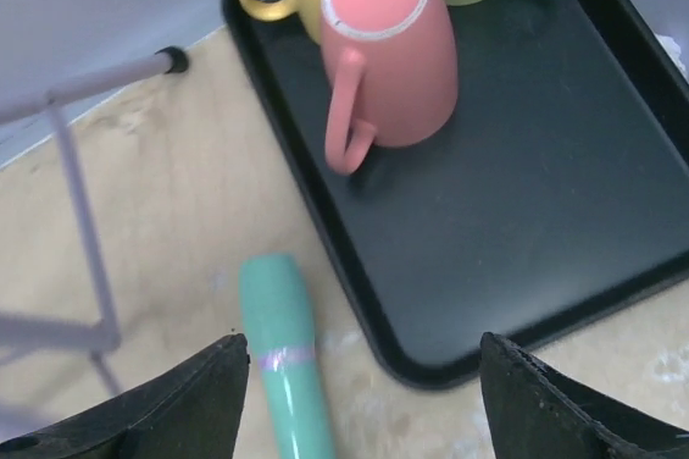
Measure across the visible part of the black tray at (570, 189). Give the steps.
Actual span ≈ 23.9 cm
Opposite edges: (304, 201), (654, 39)
Apparent span = √((654 - 304)² + (201 - 39)²) = 386 px
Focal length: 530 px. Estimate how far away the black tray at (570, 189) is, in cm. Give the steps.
Depth = focal length × actual span / apparent span = 530 × 23.9 / 386 = 32.8 cm
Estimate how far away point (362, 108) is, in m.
0.318
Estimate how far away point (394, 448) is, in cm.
33.0
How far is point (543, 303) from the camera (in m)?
0.328
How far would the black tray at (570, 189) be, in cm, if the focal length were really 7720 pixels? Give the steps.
Depth = focal length × actual span / apparent span = 7720 × 23.9 / 386 = 478.0 cm
